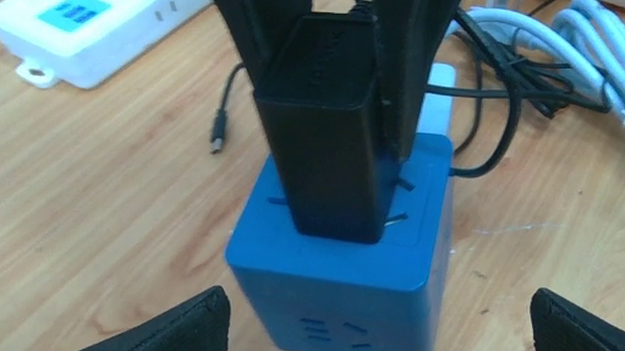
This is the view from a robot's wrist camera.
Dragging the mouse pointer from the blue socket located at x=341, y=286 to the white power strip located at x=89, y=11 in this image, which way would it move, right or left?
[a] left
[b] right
a
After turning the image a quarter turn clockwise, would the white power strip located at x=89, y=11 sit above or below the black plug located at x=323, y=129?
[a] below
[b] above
b
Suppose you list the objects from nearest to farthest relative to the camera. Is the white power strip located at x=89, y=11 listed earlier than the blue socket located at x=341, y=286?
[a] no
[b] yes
a
